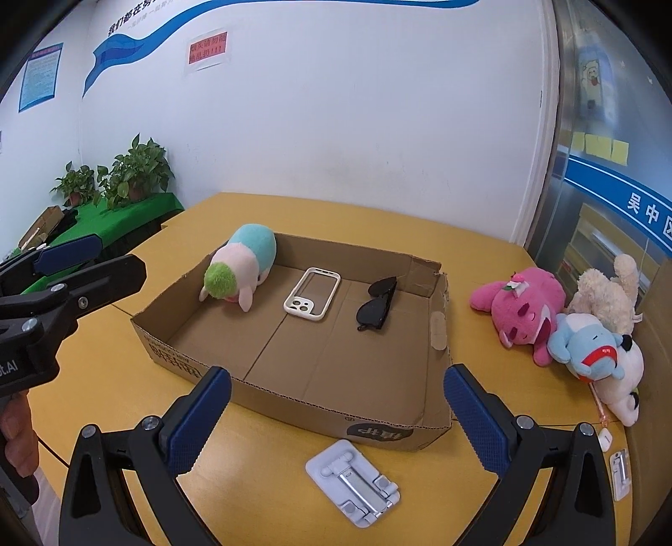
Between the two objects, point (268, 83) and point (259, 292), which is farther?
point (268, 83)

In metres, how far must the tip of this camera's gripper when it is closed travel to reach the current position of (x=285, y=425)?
0.234

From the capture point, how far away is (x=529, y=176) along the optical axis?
2.073 ft

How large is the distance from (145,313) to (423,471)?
455 mm

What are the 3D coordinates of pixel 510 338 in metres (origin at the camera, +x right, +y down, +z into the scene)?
(0.333, 0.090, 0.396)

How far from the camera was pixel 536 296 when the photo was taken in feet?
1.207

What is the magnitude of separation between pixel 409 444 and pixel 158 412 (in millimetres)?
352

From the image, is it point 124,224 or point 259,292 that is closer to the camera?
point 259,292

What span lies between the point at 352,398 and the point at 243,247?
1.057 feet

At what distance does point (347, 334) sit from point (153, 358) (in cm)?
34.0

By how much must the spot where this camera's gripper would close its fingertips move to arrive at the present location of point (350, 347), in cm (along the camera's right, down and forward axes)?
(3.1, 5.8, 29.3)

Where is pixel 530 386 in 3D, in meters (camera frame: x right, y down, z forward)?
(0.345, 0.166, 0.330)

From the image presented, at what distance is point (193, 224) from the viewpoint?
822 mm

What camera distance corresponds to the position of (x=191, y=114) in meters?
0.913

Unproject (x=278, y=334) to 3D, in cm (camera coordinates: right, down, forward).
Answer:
(-9.3, 7.7, 44.4)

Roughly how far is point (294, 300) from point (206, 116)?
106.0cm

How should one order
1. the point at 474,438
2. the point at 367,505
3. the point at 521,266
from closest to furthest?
the point at 474,438 → the point at 367,505 → the point at 521,266

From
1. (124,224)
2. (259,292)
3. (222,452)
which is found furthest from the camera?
(124,224)

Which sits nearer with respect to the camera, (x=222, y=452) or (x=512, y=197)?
(x=222, y=452)

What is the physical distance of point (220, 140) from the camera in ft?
3.195

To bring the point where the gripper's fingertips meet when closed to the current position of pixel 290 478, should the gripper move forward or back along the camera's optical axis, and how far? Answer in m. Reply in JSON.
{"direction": "forward", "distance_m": 0.115}

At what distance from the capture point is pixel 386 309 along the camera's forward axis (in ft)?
1.538

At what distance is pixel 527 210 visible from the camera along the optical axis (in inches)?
27.35

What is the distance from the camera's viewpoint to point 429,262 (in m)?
0.498

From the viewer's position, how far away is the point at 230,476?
23.7 cm

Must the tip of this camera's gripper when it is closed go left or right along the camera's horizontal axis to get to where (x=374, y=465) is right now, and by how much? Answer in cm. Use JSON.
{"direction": "right", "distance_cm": 5.1}

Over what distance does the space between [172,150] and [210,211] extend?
57.5 cm
